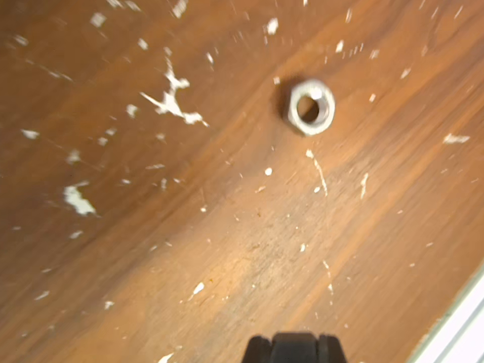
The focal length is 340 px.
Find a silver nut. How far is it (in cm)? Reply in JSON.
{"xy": [313, 102], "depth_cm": 17.7}
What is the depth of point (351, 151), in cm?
19.1
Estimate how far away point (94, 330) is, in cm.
15.4
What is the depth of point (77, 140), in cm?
14.7
